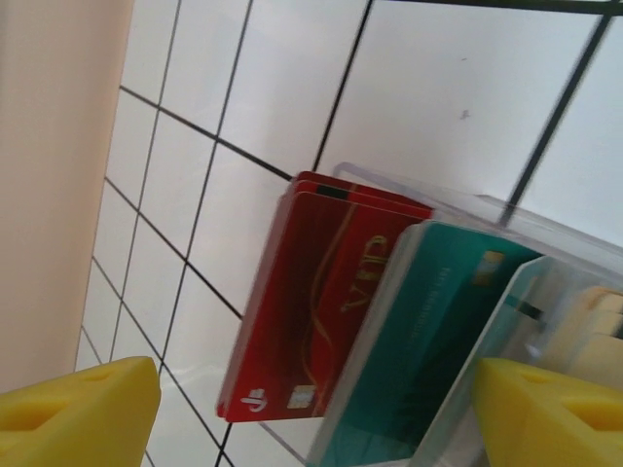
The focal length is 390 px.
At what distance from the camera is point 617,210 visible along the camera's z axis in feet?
0.394

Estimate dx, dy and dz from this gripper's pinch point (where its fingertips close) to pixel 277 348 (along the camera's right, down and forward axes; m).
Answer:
(-0.012, 0.003, 0.031)

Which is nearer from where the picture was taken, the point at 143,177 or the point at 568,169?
the point at 568,169

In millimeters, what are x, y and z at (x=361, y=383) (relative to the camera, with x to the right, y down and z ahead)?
(14, 41, 107)

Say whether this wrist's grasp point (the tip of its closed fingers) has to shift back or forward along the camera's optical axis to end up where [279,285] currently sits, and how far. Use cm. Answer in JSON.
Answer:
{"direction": "forward", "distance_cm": 2.3}

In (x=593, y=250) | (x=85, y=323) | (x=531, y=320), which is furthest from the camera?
(x=85, y=323)

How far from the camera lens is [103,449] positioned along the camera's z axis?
72 millimetres

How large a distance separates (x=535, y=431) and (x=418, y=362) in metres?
0.042

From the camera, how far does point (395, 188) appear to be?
174 mm

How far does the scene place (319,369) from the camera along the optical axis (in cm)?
13.4

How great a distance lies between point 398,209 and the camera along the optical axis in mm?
119

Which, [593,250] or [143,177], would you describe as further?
[143,177]

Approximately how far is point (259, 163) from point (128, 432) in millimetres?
182

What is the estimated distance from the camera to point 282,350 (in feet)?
0.413

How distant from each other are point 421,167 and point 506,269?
7.3cm

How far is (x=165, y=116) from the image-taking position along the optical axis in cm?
32.6

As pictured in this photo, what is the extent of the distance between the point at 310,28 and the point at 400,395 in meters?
0.190

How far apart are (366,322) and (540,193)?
82mm

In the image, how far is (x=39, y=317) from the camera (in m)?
0.483

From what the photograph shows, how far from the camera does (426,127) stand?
0.164 meters

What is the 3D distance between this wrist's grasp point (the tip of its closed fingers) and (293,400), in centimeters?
5.0

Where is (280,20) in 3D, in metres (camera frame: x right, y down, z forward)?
(-0.017, -0.127, 0.227)

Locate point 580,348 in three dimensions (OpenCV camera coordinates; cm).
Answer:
(6.2, 2.6, 8.7)

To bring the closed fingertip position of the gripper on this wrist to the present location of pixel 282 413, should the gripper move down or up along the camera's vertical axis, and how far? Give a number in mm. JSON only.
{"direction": "down", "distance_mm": 29}

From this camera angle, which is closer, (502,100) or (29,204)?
(502,100)

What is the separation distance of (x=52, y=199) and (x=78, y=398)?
17.48 inches

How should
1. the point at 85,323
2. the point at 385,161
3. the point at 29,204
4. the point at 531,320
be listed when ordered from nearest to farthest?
the point at 531,320
the point at 385,161
the point at 29,204
the point at 85,323
